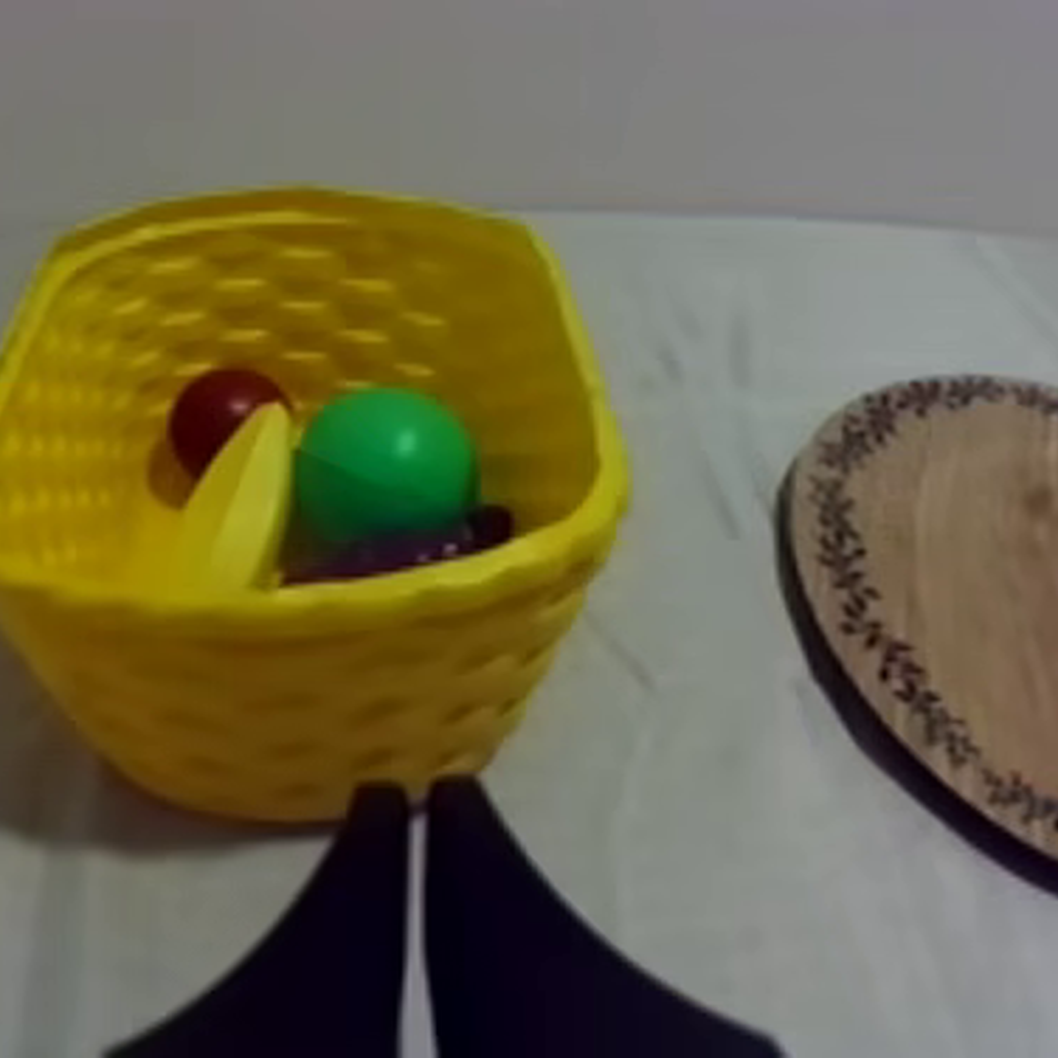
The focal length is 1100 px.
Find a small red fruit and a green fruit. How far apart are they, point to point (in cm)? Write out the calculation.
Small red fruit: pixel (218, 417), depth ~ 40.2 cm
Green fruit: pixel (389, 465), depth ~ 37.2 cm
Difference in the image plane ~ 6.7 cm
Depth difference = 40.2 - 37.2 = 3.0 cm
Straight-line distance = sqrt(difference in the image plane**2 + depth difference**2) = sqrt(6.7**2 + 3.0**2) = 7.3 cm
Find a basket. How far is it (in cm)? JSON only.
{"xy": [288, 704], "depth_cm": 26.9}
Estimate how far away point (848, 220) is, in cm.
66.6
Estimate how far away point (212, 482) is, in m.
0.38
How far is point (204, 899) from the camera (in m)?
0.31
